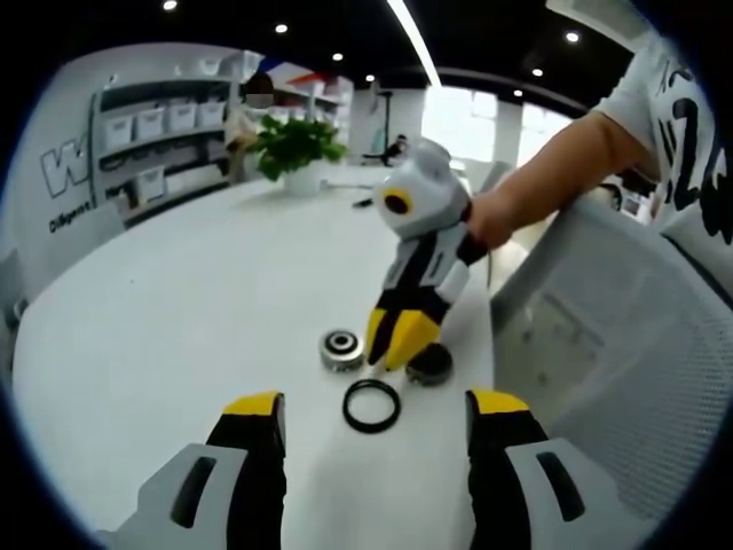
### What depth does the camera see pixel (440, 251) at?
Maybe 19.9 cm.

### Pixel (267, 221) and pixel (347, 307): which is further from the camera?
Pixel (267, 221), I'd say.

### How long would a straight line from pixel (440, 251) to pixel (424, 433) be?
Straight line: 14.9 cm.

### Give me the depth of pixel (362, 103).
387.4 cm.

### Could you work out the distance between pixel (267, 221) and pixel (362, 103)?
The distance is about 472.1 cm.

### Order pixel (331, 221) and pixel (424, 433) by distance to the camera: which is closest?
It looks like pixel (424, 433) is nearer.

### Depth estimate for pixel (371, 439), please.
Its depth is about 15.4 cm.

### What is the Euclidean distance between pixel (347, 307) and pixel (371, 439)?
Close to 16.3 cm.

